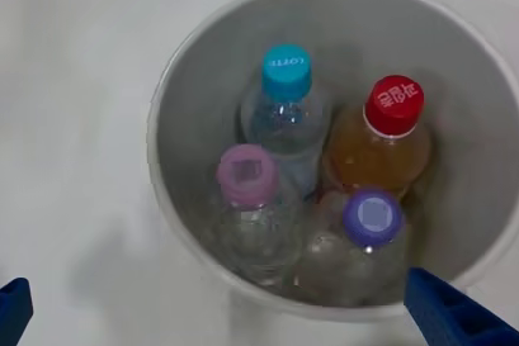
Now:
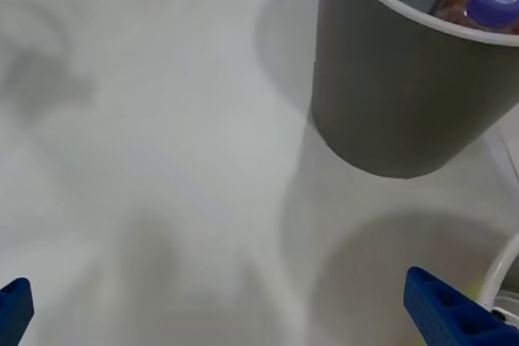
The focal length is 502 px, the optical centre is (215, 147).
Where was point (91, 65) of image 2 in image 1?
out of view
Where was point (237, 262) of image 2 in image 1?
out of view
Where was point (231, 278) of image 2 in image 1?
out of view
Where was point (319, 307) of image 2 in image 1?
out of view
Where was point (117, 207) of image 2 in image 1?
out of view
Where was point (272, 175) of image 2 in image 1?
[205, 344]
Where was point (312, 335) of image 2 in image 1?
out of view
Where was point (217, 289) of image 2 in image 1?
out of view
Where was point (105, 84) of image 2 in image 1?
[14, 274]
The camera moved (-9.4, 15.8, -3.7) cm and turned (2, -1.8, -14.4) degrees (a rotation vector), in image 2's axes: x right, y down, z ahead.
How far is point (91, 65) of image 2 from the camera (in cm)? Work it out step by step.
Match in image 1: out of view, so can't triangulate
Depth ≈ 54.1 cm
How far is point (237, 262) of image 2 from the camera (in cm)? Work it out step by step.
Match in image 1: out of view, so can't triangulate
Depth ≈ 43.6 cm
